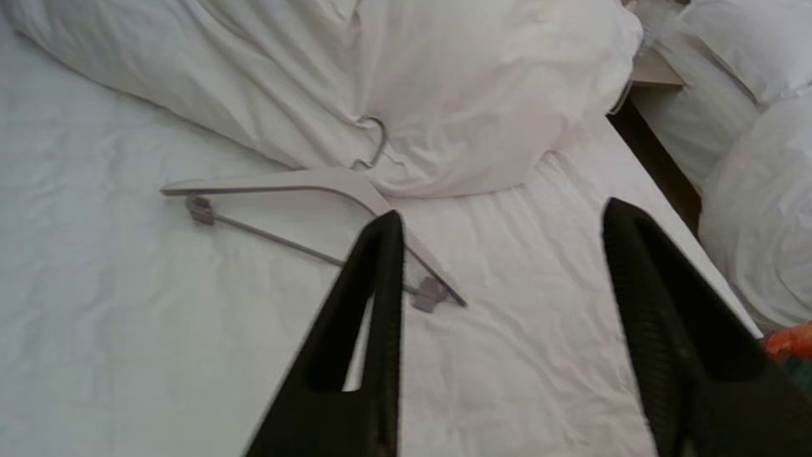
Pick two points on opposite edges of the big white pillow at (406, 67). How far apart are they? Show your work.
Physical span ≈ 98.2 cm
Endpoints: (71, 67), (631, 67)
Span in the image = 631 − 71 = 560 px
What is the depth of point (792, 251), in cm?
126.3
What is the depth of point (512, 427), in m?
0.665
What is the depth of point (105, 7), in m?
0.766
